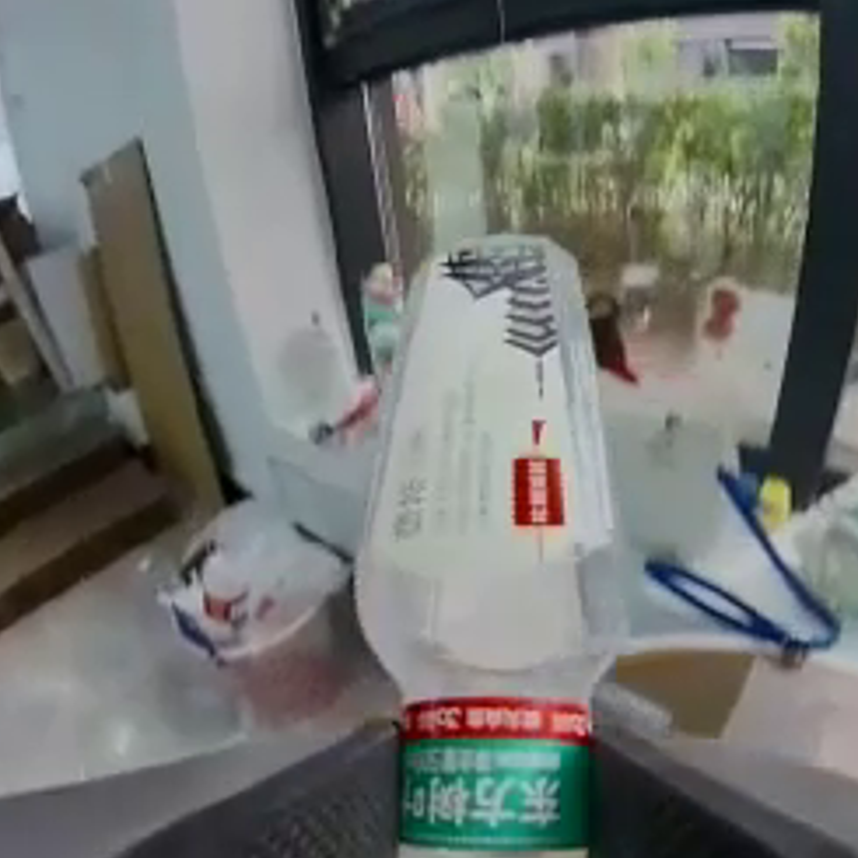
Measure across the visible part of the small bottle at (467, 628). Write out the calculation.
Actual size ≈ 5.6 cm
Edges: (365, 628), (625, 628)
Size in the image = 625 - 365 = 260 px
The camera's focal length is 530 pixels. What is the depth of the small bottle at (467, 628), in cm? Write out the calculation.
Depth = focal length · actual size / size in the image = 530 · 5.6 / 260 = 11.4 cm
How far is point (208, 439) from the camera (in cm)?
132.9
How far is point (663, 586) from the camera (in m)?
0.575
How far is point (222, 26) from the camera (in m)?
0.695
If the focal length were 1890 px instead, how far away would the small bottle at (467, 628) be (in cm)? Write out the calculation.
Depth = focal length · actual size / size in the image = 1890 · 5.6 / 260 = 40.7 cm
